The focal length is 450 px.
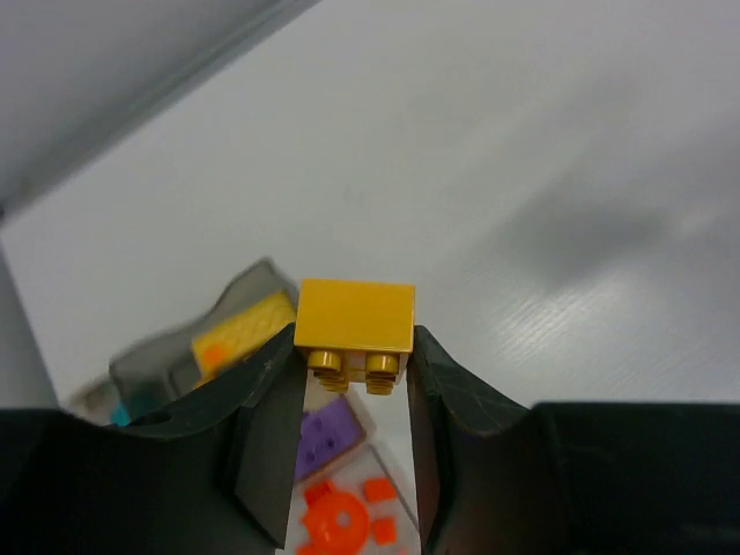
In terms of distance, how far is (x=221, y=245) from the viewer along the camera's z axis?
1.464 feet

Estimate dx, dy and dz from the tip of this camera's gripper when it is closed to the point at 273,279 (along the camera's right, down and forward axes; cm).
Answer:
(-7.5, -2.0, 21.8)

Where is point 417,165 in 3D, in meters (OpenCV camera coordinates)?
(0.042, -0.110, 0.425)

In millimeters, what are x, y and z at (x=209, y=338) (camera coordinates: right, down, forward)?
(-138, 46, 380)

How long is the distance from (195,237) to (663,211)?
1.402 feet

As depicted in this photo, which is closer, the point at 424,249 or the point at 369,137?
the point at 424,249

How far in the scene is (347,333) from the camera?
11.5cm

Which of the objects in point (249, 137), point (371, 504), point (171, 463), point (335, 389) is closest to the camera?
point (171, 463)

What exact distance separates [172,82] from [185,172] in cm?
14.8

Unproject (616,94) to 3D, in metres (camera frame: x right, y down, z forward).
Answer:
(0.220, -0.170, 0.403)

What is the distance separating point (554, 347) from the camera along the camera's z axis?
14.22 inches

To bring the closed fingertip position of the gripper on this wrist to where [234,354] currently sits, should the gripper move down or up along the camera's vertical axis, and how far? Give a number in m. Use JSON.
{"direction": "down", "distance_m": 0.043}

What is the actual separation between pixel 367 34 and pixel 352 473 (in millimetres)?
432

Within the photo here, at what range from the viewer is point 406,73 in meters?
0.45

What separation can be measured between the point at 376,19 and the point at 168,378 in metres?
0.42

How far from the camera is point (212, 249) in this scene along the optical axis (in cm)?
44.7

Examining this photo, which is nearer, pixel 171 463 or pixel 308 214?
pixel 171 463

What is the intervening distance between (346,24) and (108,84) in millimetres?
289

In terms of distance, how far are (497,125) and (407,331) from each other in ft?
1.18

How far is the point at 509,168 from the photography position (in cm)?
40.6

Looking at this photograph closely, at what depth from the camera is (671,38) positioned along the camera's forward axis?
40.5 cm

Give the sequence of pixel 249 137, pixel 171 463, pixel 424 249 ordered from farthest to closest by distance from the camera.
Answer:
pixel 249 137 > pixel 424 249 > pixel 171 463

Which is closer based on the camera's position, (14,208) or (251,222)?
(251,222)

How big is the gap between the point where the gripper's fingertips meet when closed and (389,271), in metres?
0.26

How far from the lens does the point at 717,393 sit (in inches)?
13.00

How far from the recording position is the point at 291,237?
433 millimetres

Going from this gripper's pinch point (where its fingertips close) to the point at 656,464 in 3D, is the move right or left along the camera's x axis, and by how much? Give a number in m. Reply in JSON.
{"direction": "right", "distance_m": 0.025}
